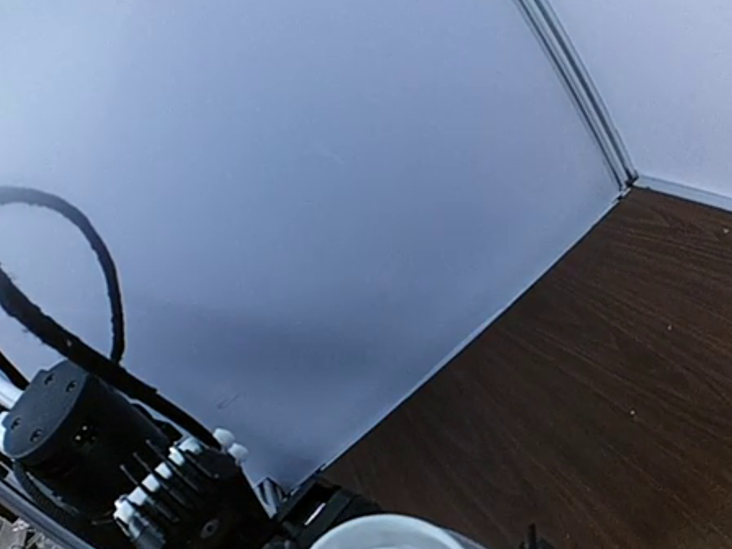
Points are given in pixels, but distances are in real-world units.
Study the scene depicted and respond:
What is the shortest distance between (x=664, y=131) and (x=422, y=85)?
1.087ft

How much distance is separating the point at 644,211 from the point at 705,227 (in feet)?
0.35

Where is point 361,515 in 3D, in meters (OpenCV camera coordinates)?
(-0.002, 0.090, 0.194)

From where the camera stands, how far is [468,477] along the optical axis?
0.57 metres

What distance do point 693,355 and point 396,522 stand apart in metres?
0.52

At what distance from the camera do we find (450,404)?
2.211 feet

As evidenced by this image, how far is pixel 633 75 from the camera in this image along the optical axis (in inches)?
24.87

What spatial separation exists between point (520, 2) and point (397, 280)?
0.42 m

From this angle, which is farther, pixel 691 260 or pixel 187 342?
pixel 187 342

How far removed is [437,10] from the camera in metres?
0.66

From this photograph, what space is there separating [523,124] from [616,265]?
9.40 inches

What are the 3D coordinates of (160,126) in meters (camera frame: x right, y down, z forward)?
(-0.240, -0.171, 0.602)

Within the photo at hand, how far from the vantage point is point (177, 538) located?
0.13 metres

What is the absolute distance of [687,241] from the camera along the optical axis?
0.60 metres

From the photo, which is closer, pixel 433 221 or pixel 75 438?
pixel 75 438

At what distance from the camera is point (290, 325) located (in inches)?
28.25

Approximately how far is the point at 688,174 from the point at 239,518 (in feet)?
2.39

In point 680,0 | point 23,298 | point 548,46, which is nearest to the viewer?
point 680,0

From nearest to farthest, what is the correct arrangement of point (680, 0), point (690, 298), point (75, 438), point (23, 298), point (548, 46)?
point (75, 438) → point (680, 0) → point (690, 298) → point (23, 298) → point (548, 46)

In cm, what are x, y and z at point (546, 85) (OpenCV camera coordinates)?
(25.7, -27.2, 73.8)

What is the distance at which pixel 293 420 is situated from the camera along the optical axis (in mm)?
758

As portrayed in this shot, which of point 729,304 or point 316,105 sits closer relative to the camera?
point 729,304

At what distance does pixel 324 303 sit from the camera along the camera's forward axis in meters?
0.72
